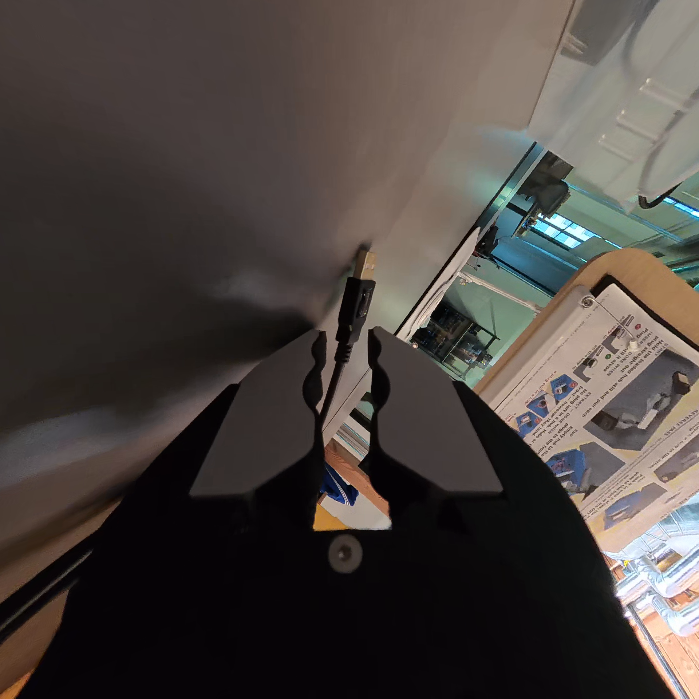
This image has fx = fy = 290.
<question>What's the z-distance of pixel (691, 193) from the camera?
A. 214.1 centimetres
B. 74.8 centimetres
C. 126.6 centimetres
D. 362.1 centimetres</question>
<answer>D.</answer>
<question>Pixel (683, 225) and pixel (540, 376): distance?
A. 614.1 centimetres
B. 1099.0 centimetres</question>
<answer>A.</answer>
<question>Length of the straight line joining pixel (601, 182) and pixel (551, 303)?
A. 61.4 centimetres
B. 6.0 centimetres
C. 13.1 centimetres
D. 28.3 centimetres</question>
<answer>C.</answer>
